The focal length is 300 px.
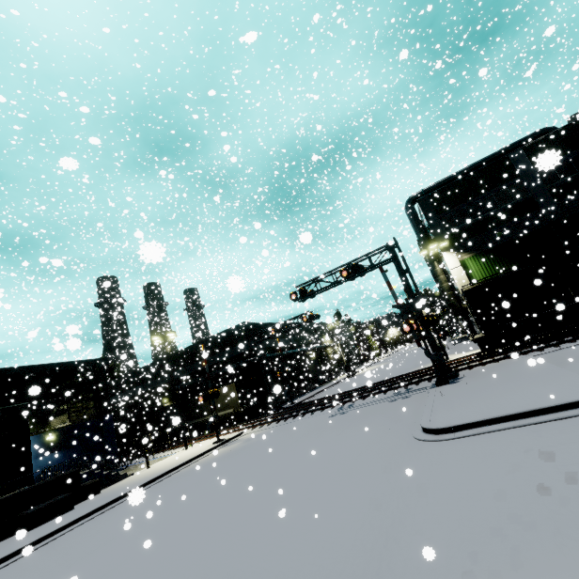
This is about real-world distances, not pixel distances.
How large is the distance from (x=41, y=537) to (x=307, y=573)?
45.9 feet

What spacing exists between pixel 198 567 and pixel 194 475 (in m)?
10.5

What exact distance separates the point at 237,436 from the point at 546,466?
2187cm

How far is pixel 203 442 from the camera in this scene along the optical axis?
26.2 m

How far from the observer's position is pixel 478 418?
360 inches

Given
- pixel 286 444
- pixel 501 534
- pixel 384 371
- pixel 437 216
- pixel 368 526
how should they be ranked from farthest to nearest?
1. pixel 384 371
2. pixel 437 216
3. pixel 286 444
4. pixel 368 526
5. pixel 501 534

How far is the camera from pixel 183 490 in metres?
13.6

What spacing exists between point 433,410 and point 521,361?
7610 millimetres

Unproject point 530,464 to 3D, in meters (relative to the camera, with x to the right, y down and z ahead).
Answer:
(5.10, 3.72, 6.24)

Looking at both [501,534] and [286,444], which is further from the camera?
[286,444]

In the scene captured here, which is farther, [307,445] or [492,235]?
[492,235]

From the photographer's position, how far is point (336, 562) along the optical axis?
5229 mm

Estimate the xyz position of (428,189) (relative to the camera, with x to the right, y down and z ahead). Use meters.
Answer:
(13.69, -9.82, 29.54)

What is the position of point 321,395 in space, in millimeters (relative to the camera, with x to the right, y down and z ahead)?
(3899, 12737, 35870)

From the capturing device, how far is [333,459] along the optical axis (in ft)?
35.9

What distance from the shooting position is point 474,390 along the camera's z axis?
12907mm

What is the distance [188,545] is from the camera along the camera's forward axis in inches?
310

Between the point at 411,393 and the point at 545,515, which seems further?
the point at 411,393

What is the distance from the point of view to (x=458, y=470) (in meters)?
7.04

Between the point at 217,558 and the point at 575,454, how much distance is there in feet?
26.2

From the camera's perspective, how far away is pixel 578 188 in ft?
77.4

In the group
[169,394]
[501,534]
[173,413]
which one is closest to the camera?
[501,534]

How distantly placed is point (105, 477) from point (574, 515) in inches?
938
